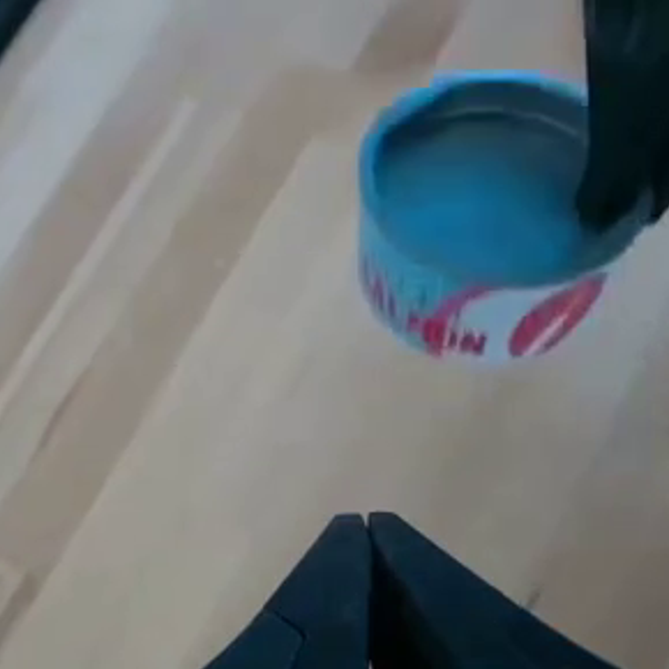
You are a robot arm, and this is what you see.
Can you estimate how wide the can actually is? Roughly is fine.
About 0.06 metres.
